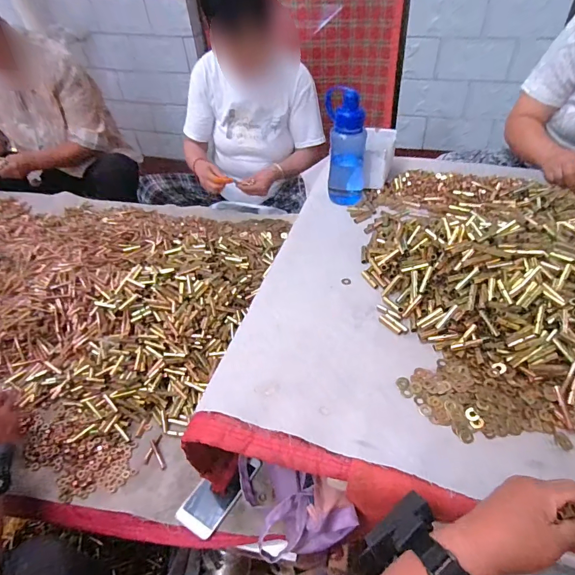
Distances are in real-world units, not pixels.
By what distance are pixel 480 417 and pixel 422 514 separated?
0.567 ft

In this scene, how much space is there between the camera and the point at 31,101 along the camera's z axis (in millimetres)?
1582

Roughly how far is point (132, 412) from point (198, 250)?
422 mm

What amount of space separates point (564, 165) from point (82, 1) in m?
1.995

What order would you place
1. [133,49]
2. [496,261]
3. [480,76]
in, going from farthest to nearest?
[133,49] → [480,76] → [496,261]

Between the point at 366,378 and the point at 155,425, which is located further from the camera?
the point at 155,425

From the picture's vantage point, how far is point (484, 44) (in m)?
1.410

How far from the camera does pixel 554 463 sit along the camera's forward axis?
398mm

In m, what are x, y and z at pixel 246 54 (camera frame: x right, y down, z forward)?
(-0.113, -0.664, 1.178)

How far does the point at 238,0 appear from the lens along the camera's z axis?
1089 millimetres

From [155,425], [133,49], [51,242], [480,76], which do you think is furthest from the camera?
[133,49]

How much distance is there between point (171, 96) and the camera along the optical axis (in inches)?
78.00

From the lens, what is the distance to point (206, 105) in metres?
1.382

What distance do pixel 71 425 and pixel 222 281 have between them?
39.9 cm

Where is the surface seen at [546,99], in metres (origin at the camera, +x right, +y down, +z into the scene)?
(0.679, -0.485, 0.984)

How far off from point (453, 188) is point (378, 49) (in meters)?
1.021

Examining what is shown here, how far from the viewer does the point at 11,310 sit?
92.8cm

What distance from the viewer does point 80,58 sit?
1915mm

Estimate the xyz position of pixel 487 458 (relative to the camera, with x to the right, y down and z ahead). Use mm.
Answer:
(238, 204, 408)

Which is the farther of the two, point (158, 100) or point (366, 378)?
point (158, 100)

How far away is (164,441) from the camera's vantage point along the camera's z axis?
0.671 m

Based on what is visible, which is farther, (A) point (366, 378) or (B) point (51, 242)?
(B) point (51, 242)

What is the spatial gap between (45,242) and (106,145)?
0.742 meters
